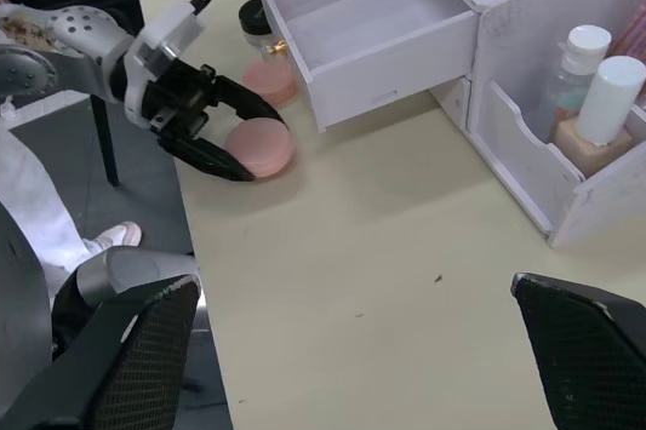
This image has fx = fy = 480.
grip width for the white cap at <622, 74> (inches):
0.9
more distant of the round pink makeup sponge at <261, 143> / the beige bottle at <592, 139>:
round pink makeup sponge
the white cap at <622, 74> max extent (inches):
1.9
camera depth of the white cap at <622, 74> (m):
0.245
